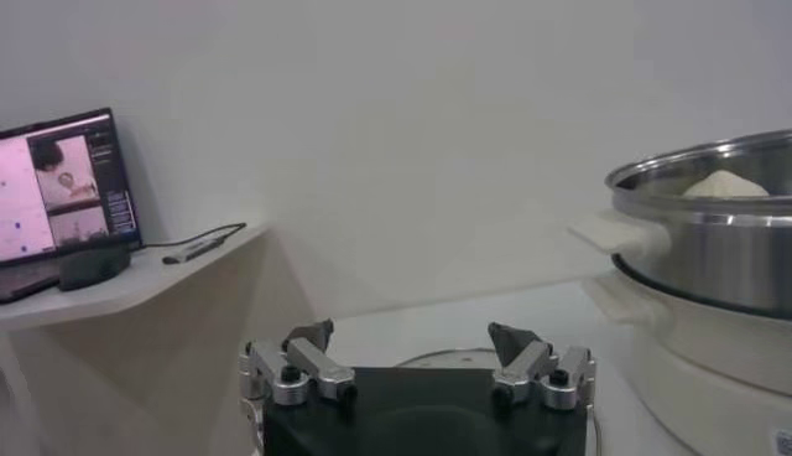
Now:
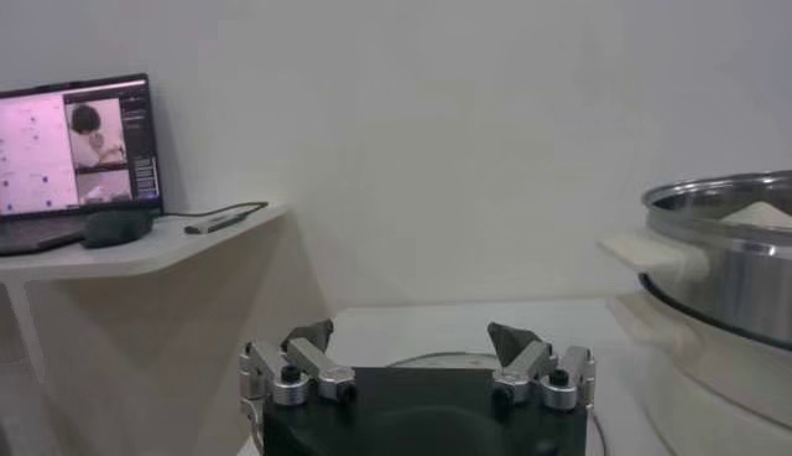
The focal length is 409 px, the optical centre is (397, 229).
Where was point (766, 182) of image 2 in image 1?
[722, 151]
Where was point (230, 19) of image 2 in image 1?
[188, 44]
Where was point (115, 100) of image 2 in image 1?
[81, 138]
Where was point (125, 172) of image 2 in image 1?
[99, 209]
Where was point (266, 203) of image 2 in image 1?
[244, 224]
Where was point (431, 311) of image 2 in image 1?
[420, 313]
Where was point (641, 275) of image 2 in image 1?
[614, 256]
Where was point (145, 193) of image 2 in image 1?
[121, 228]
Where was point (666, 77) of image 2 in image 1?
[623, 57]
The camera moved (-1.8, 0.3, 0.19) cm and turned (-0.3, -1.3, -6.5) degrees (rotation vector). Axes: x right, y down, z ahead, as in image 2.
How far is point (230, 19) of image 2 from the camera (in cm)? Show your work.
In image 1: (188, 44)
Lens distortion: small
Without the rotation = (188, 44) rotated by (0.3, 1.3, 6.5) degrees = (221, 22)
Parallax in x = 221 - 230 = -9 px, too small to triangulate
Depth by eye ≈ 70.1 cm
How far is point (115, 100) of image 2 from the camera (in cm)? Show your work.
In image 1: (81, 138)
Lens distortion: small
Without the rotation = (81, 138) rotated by (0.3, 1.3, 6.5) degrees = (107, 103)
Parallax in x = 107 - 115 = -8 px, too small to triangulate
Depth by eye ≈ 75.4 cm
